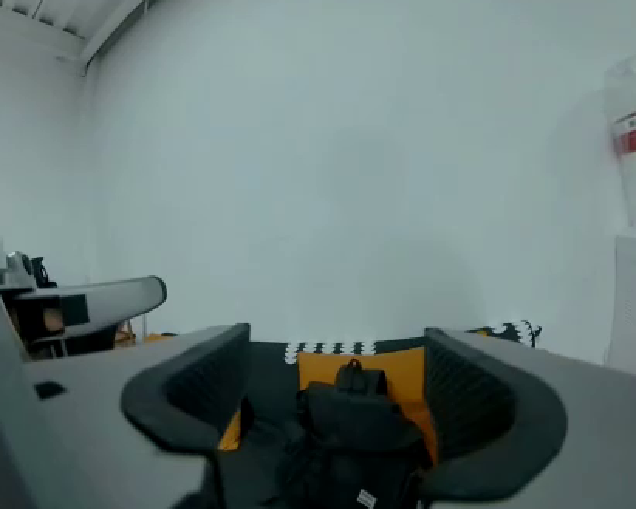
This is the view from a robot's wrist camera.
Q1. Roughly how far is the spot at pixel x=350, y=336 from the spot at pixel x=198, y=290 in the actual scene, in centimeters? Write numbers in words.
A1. sixty-four centimetres

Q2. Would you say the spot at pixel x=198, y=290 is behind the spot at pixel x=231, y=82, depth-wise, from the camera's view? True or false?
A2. true

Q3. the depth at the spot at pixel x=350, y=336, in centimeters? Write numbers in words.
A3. seventy-five centimetres

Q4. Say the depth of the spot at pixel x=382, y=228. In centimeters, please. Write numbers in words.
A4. sixty-six centimetres

